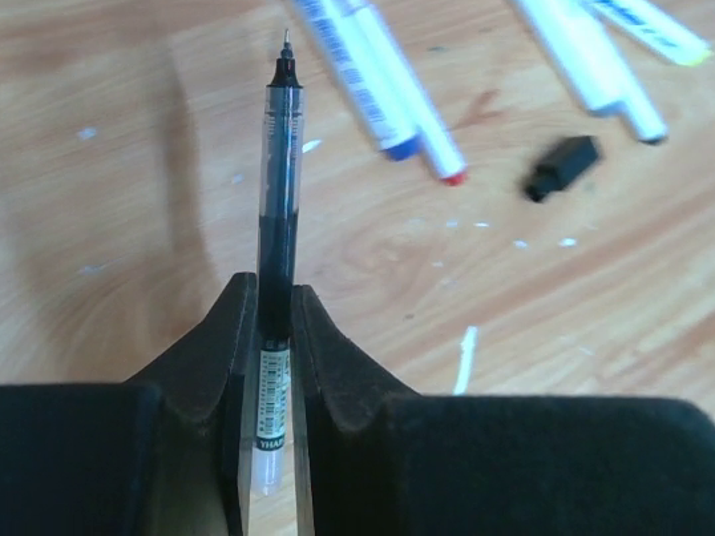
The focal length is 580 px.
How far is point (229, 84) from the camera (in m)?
0.18
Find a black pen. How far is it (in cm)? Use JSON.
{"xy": [279, 150], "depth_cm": 13.3}
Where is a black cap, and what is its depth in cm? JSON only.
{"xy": [562, 168], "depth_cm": 22.0}
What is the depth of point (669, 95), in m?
0.26
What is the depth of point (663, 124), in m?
0.26
